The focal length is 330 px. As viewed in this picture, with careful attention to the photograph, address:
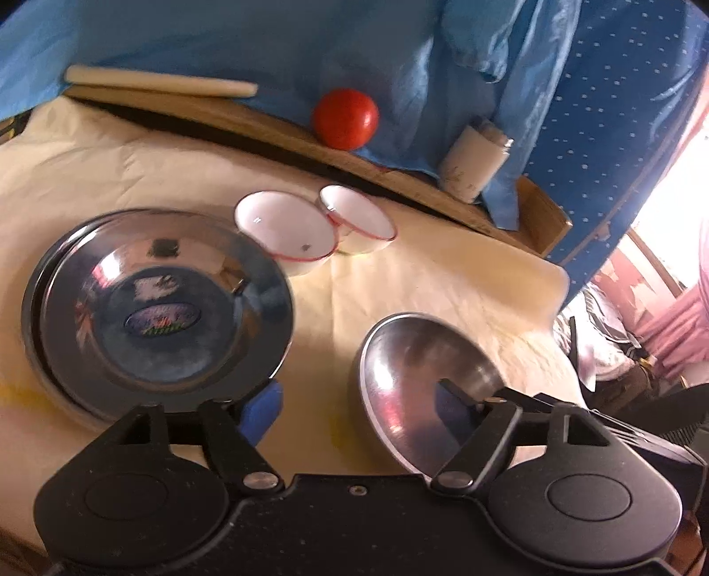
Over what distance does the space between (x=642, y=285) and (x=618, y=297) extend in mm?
243

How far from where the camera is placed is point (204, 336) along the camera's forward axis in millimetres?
186

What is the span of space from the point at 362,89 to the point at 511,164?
9.23 inches

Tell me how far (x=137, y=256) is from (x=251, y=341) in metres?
0.102

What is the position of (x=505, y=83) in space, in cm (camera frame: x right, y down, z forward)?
(18.4, -27.6, 31.5)

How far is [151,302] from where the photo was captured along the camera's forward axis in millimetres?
181

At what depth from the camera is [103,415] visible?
11.0 centimetres

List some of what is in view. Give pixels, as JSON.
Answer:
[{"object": "steel bowl", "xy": [426, 381]}]

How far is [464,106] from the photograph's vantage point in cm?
35.2

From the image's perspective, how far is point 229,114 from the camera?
0.278 meters

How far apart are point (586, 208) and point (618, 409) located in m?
1.794

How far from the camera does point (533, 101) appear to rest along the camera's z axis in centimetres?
32.2

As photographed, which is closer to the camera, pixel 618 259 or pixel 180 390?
pixel 180 390

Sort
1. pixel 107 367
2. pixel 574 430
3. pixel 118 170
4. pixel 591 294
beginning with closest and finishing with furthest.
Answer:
pixel 574 430 < pixel 107 367 < pixel 118 170 < pixel 591 294

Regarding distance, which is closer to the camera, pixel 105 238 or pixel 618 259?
pixel 105 238

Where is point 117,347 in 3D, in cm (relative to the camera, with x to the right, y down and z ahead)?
(-13.5, 2.4, 14.9)

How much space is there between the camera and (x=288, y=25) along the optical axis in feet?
0.854

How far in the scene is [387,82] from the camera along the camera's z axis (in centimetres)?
30.7
